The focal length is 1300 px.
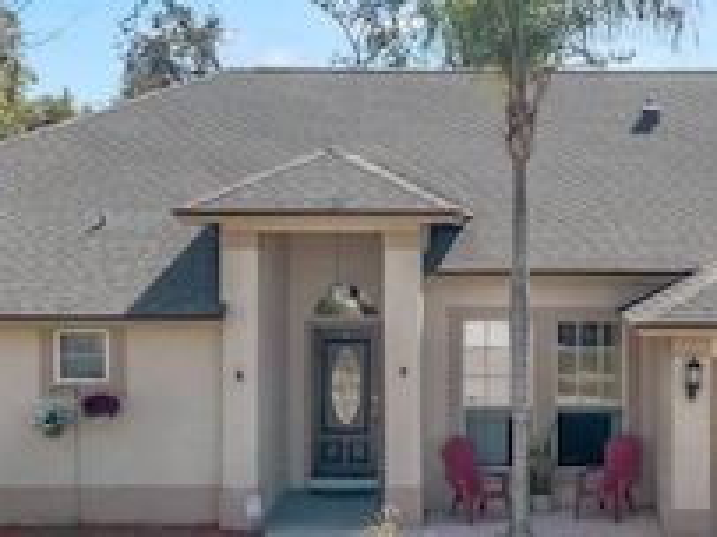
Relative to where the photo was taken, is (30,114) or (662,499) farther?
(30,114)

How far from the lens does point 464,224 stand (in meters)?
15.8

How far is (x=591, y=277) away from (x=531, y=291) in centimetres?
71

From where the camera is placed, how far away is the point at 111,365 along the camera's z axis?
14.7m

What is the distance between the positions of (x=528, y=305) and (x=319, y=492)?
13.2 ft

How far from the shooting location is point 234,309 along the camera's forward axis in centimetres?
1423

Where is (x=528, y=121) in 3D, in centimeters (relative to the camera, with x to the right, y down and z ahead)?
(169, -145, 1274)

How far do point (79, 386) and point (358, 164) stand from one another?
3.92m

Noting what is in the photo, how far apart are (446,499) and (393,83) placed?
23.0 feet

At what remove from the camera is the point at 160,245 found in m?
15.7

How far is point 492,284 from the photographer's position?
1506 centimetres

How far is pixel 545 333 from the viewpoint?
1504 cm

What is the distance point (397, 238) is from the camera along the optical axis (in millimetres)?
14058

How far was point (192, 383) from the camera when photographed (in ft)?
48.2

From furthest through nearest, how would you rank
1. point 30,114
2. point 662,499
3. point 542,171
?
point 30,114 → point 542,171 → point 662,499

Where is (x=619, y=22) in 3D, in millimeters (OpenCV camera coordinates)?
(2622, -2458, 12789)

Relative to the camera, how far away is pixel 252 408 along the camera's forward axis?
14.3 m

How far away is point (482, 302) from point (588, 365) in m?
1.45

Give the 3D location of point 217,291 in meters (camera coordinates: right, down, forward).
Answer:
(-1.51, 0.25, 14.61)

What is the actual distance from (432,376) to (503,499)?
5.37 feet

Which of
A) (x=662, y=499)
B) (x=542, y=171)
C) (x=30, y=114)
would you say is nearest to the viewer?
(x=662, y=499)

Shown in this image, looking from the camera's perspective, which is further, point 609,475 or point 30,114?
point 30,114
